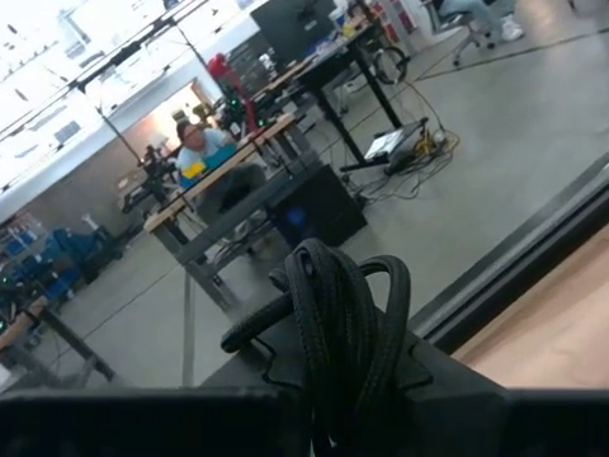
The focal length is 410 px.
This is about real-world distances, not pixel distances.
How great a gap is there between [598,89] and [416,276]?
59.18 inches

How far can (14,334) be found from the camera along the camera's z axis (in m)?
2.424

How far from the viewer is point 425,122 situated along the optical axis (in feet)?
10.161

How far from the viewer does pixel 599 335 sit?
28.1 cm

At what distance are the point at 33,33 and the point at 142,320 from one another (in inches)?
107.12

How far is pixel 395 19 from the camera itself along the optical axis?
13.608ft

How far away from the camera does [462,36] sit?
13.489 ft

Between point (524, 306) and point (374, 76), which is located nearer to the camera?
point (524, 306)

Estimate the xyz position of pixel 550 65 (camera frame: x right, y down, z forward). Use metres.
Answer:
(1.705, -1.134, 2.922)

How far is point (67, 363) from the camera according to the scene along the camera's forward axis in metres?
3.014

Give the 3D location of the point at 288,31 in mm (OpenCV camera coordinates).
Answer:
(-111, -1340, 2791)

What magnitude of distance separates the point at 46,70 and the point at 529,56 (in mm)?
4171

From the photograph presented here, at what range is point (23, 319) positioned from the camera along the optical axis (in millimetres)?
2507

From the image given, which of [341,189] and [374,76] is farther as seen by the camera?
[374,76]

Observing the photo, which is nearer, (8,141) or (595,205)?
(595,205)

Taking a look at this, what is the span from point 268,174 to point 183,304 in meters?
1.341

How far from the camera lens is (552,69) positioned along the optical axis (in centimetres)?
283.8
